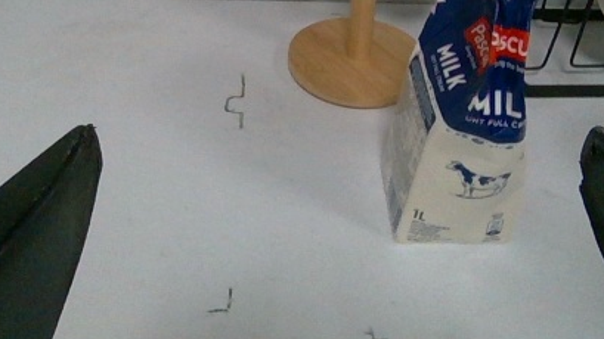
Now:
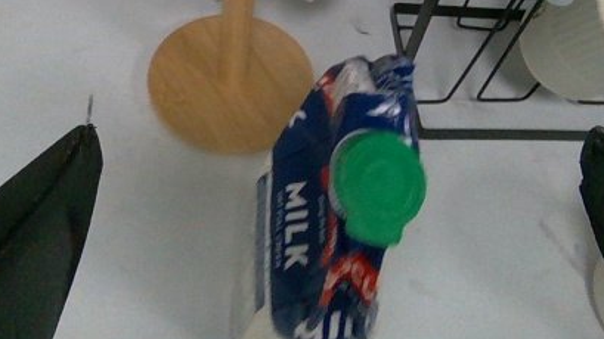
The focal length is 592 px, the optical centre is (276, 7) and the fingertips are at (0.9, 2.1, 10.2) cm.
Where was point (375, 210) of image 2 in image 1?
out of view
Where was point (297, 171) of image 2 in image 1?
[445, 39]
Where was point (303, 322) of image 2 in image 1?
[475, 95]
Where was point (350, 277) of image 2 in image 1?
[507, 51]
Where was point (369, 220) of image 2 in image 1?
out of view
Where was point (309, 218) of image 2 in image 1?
[460, 61]
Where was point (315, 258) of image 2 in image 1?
[471, 76]
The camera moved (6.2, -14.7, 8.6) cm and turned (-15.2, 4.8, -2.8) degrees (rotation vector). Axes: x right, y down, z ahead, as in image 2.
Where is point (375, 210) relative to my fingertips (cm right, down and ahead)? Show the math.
Match in image 1: out of view, so can't triangulate
Depth by eye ~ 18.1 cm
Right of the camera = (x - centre x) * depth / focal length = (375 - 276) * 18.1 / 592 = 3.0 cm
Down from the camera = (y - centre y) * depth / focal length = (210 - 7) * 18.1 / 592 = 6.2 cm
Offset = (right, down, depth) - fingertips = (3.0, 6.2, 18.1) - (0.9, 2.1, 10.2) = (2.1, 4.1, 7.9) cm
If I closed now, would that point be between the fingertips? no
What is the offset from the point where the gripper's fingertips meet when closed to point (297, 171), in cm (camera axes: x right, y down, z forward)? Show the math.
Match in image 1: (445, 39)
Lens distortion: small
With the camera's turn undone = (445, 39) rotated by (15.2, -4.8, 2.8) degrees = (397, -112)
Shift in y = -112 - 171 = -283 px
Pixels from centre = -112 - 7 = -119 px
Depth = (focal length * move down - pixels from centre * move ahead) / shift = (592 * (-14.7) - (-119) * 8.6) / (-283) = (-8702.4 - (-1023.4)) / (-283) = -7679 / (-283) = 27.1 cm
Right of the camera = (x - centre x) * depth / focal length = (297 - 276) * 27.1 / 592 = 1.0 cm
Down from the camera = (y - centre y) * depth / focal length = (171 - 7) * 27.1 / 592 = 7.5 cm
Offset = (right, down, depth) - fingertips = (1.0, 7.5, 27.1) - (0.9, 2.1, 10.2) = (0.1, 5.4, 16.9) cm
If I closed now, would that point be between the fingertips? no
